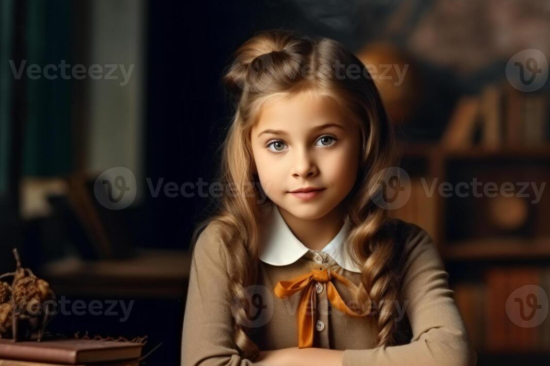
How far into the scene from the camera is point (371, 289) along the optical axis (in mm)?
1855

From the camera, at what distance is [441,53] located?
16.7 ft

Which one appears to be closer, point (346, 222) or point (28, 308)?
point (28, 308)

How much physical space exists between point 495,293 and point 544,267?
0.29 m

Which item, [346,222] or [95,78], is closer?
[346,222]

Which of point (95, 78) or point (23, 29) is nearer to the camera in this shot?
point (23, 29)

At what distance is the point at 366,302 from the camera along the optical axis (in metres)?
1.85

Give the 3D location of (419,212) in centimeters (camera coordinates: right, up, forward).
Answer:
(71, -14, 470)

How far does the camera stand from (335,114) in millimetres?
1786

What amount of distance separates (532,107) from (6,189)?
8.81ft

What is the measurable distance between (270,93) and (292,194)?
20 centimetres

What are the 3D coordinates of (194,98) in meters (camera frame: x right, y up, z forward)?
(-0.42, 0.44, 5.01)

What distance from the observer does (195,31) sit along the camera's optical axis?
502cm

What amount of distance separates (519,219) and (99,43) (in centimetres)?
226

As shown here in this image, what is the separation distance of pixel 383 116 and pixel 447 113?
10.5 feet

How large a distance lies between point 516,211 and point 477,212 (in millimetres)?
197

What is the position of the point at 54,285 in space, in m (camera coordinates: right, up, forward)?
(-0.80, -0.37, 3.47)

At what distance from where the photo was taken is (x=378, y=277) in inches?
73.0

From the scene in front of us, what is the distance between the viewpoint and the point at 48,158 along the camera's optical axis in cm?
414

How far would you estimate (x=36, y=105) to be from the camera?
4.00 meters

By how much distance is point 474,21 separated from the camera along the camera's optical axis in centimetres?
508

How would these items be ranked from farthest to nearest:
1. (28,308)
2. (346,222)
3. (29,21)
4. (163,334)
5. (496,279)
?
(496,279), (29,21), (163,334), (346,222), (28,308)

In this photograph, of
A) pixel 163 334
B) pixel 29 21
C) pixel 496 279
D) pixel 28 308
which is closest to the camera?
pixel 28 308
